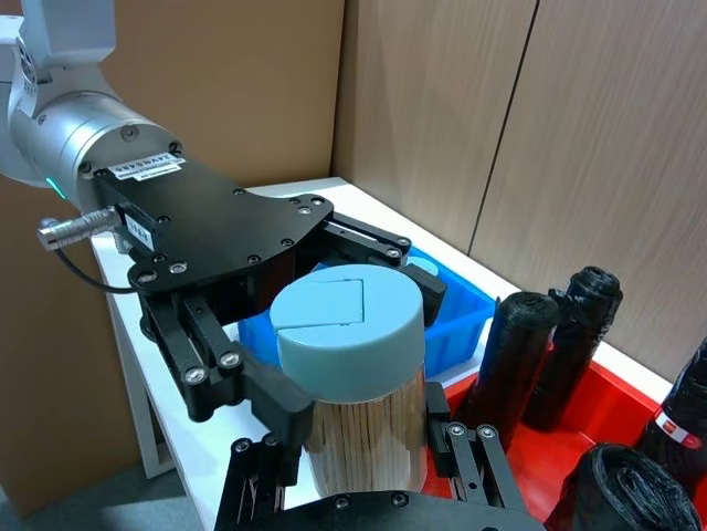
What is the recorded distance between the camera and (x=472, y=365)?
479 mm

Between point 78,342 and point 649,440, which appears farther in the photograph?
point 78,342

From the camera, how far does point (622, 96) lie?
469 mm

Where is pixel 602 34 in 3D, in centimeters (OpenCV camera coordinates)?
(27.4, -25.3, 47.0)

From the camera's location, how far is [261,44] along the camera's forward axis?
73.1 centimetres

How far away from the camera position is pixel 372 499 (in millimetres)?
113

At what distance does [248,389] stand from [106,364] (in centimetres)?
83.3

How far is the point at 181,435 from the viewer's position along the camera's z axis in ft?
1.192

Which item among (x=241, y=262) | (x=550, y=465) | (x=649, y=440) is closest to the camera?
(x=241, y=262)

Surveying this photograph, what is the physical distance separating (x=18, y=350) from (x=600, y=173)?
900 millimetres

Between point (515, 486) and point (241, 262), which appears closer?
point (515, 486)

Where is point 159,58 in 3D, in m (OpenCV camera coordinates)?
(-0.291, -0.316, 0.655)

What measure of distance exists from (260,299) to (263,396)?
53 mm

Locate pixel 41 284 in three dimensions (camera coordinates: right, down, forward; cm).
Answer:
(-48.9, 2.9, 68.0)

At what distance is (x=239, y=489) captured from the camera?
126 mm

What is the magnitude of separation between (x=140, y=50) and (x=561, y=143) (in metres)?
0.603

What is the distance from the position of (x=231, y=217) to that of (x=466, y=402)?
0.253 m

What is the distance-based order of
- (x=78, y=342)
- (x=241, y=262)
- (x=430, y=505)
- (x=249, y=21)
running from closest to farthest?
(x=430, y=505)
(x=241, y=262)
(x=249, y=21)
(x=78, y=342)

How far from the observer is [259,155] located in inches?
32.62

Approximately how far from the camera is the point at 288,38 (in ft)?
2.459

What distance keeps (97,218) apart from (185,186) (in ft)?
0.121

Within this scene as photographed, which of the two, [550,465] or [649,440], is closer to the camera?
[649,440]

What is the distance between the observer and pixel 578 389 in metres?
0.401
